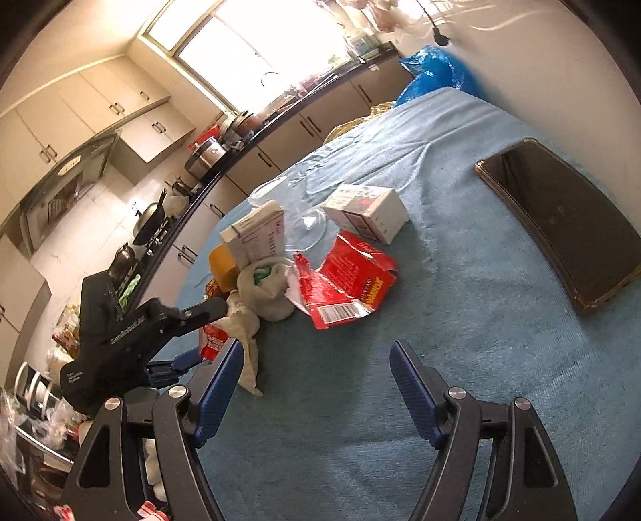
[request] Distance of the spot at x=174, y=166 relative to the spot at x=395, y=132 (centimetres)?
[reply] My estimate is 225.4 centimetres.
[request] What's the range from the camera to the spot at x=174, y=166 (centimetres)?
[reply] It's about 185.7 centimetres away.
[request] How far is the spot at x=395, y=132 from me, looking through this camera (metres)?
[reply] Its depth is about 0.324 metres.
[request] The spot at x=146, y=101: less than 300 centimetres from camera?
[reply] Yes.
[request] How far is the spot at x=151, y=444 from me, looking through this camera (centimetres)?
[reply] Somewhere near 12.5 centimetres.
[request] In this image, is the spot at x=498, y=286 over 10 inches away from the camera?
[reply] No.
